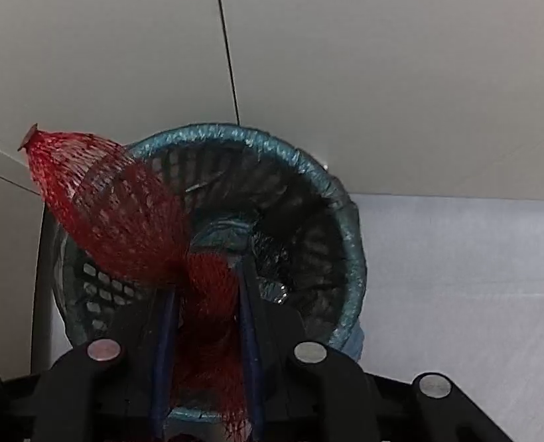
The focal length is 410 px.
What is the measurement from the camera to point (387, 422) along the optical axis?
71 millimetres

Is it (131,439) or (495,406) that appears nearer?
(131,439)

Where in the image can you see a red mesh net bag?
(114, 205)

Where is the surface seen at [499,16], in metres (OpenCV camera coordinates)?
(0.165, -0.133, 0.227)

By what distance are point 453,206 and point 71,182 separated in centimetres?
93.0

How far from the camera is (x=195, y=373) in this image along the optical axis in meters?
0.11

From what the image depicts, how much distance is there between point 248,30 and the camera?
0.27 meters

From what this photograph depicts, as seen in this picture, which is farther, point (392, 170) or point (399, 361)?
point (399, 361)

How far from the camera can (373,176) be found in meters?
0.65

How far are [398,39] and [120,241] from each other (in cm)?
26.6

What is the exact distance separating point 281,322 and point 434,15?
24.1 centimetres

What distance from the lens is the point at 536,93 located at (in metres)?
0.33

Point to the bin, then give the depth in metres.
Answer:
(306, 205), 0.407 metres

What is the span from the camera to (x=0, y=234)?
61.3cm

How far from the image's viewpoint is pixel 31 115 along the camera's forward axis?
0.43 m

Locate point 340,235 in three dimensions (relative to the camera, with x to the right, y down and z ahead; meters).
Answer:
(0.062, 0.013, 0.367)

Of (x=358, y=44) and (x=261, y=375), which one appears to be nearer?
(x=261, y=375)

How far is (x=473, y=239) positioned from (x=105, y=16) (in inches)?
34.80

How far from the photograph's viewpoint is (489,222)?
88.2cm
